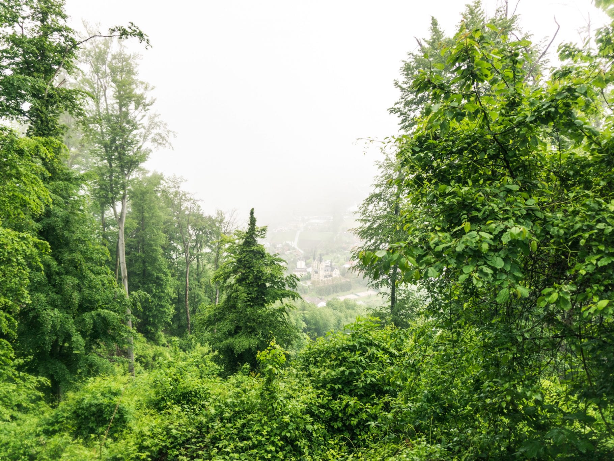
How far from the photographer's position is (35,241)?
7517 mm

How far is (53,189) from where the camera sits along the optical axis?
9087 millimetres

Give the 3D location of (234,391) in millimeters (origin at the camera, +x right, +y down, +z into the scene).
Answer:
(-1470, 3242, 5711)

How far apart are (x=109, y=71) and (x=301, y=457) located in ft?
65.4

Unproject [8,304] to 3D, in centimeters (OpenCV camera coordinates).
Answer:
(-696, 171, 650)

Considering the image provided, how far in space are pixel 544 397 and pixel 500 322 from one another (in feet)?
2.75

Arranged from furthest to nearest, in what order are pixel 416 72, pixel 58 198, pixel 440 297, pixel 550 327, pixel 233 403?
pixel 416 72 > pixel 58 198 > pixel 233 403 > pixel 440 297 > pixel 550 327

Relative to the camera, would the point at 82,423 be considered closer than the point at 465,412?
No

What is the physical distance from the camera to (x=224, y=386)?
22.0 feet

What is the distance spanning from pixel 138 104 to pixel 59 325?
41.5ft

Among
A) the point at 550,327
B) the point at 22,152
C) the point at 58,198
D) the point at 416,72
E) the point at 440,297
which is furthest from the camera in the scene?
the point at 416,72

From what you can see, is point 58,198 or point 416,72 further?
point 416,72

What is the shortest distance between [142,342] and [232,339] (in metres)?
11.5

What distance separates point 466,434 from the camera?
106 inches

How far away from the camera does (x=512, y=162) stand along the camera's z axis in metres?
2.66

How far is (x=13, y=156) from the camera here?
5987 mm

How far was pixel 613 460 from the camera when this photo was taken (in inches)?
79.0

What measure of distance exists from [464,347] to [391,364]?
289cm

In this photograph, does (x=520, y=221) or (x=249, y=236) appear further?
(x=249, y=236)

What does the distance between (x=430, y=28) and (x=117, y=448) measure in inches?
634

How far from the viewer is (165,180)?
69.4ft

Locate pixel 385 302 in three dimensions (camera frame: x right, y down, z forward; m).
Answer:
(3.81, 3.50, 13.90)

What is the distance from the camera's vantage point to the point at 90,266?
10.1 m
